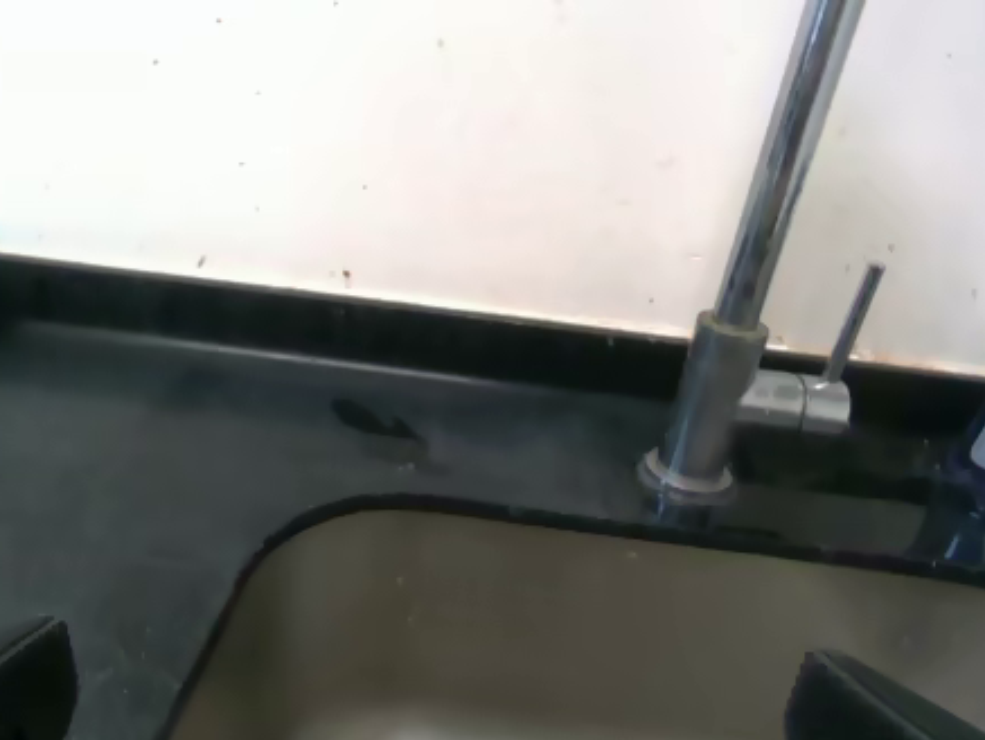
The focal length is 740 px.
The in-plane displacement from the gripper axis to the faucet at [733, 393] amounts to 0.15 m right and 0.09 m down.
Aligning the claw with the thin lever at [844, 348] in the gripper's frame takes 0.21 m right and 0.07 m down.
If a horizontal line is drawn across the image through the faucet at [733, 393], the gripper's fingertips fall below it.
